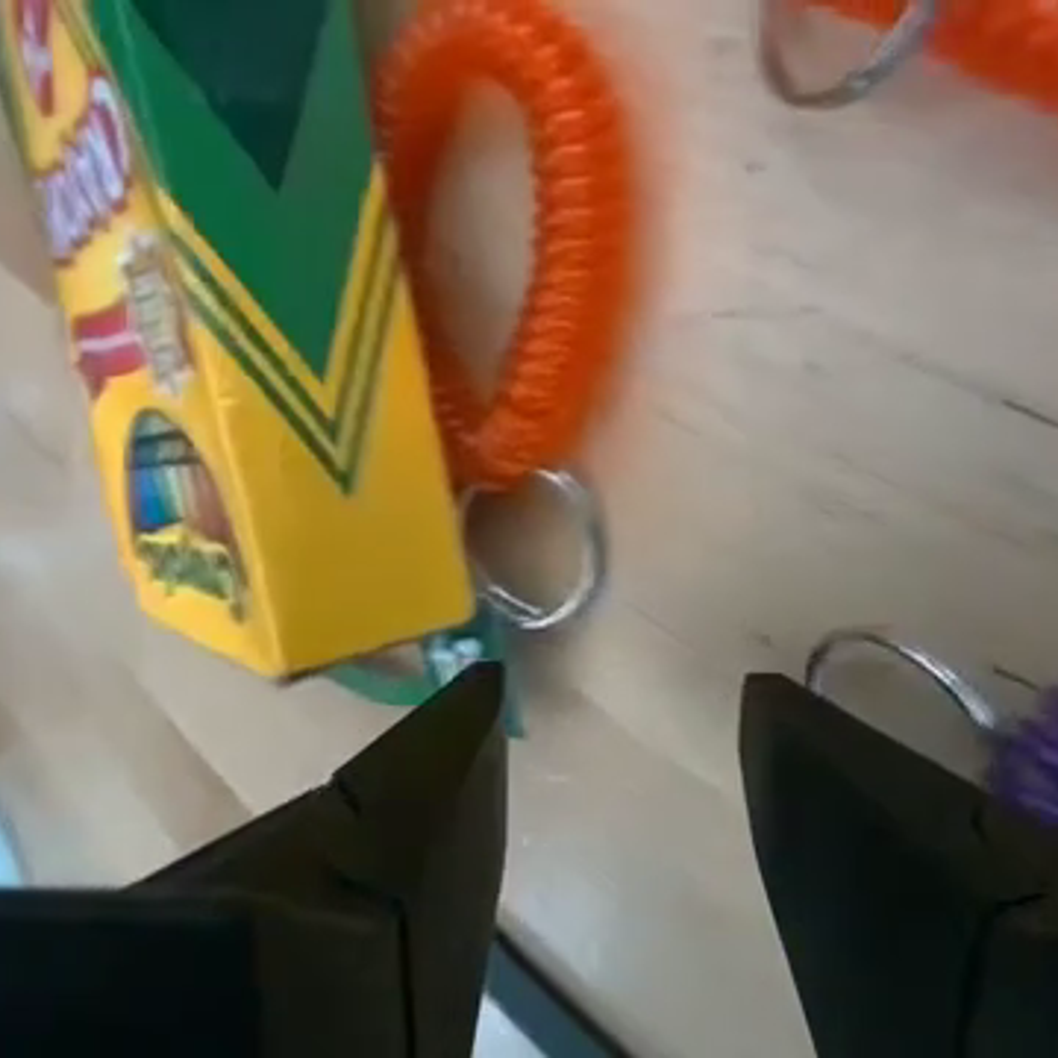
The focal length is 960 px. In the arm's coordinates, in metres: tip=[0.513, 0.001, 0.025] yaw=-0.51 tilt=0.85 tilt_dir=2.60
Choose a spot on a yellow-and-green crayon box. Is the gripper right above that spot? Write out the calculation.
Yellow-and-green crayon box: pixel (218, 324)
Going straight down, the gripper lands at: (665, 681)
Offset right in the image ≈ -0.039 m
Offset up in the image ≈ 0.043 m
Image right, in the arm's axes = (cos(yaw), sin(yaw)) = (cos(-0.51), sin(-0.51)) = (0.873, -0.488)
Image up, in the arm's axes = (-sin(yaw), cos(yaw)) = (0.488, 0.873)
Move = offset right × image right + offset up × image up = -0.039 × (0.873, -0.488) + 0.043 × (0.488, 0.873) = (-0.013, 0.057) m
New position = tip + move = (0.513, 0.001) + (-0.013, 0.057) = (0.500, 0.058) m
Length of the move = √((-0.013)² + 0.057²) = 0.058 m
Lined up (within 0.02 m)? 0.058 ≥ 0.02, so no
